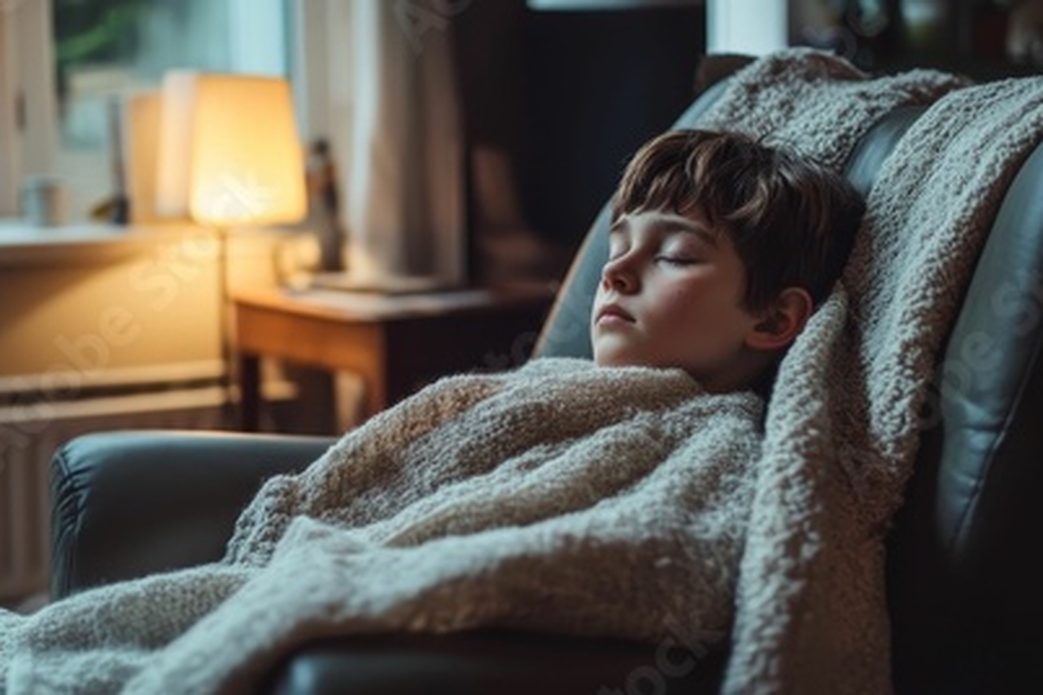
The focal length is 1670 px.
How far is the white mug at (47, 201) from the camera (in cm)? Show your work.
Edge pixels: (44, 175), (44, 227)
True size ≈ 8.6 cm
Size in pixels = 227 - 175 = 52 px
Depth = focal length * true size / size in pixels = 1670 * 8.6 / 52 = 276.2 cm
